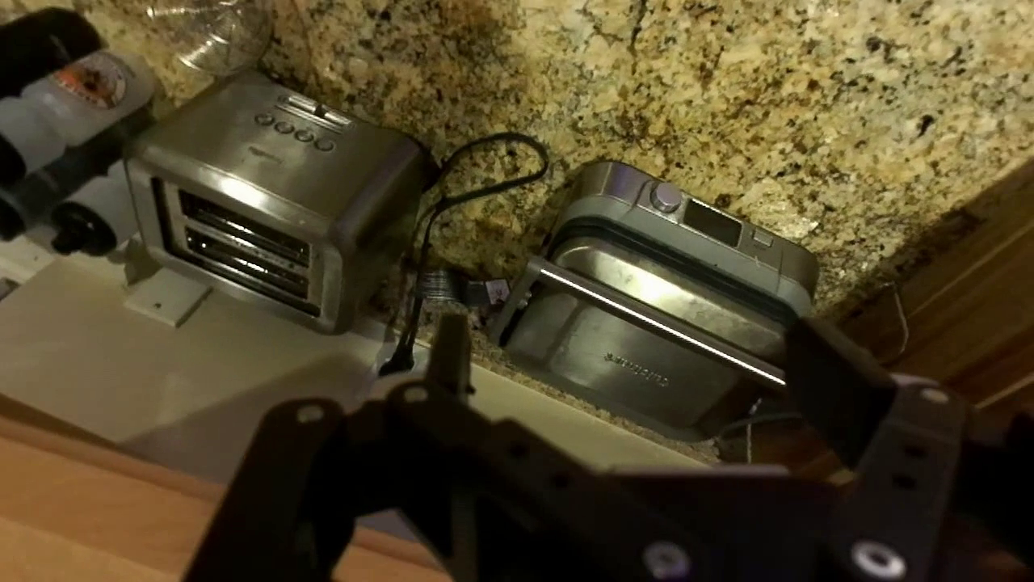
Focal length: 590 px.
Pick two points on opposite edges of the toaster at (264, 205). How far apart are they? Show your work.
Physical span ≈ 24.6 cm
Opposite edges: (228, 293), (309, 98)
Apparent span = √((309 - 228)² + (293 - 98)²) = 211 px
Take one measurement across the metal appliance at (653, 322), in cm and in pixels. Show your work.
Physical span ≈ 26.9 cm
Opposite edges: (611, 410), (709, 206)
Apparent span = √((709 - 611)² + (410 - 206)²) = 226 px
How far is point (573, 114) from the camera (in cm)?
64.6
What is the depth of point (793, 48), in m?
0.543
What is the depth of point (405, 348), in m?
0.747
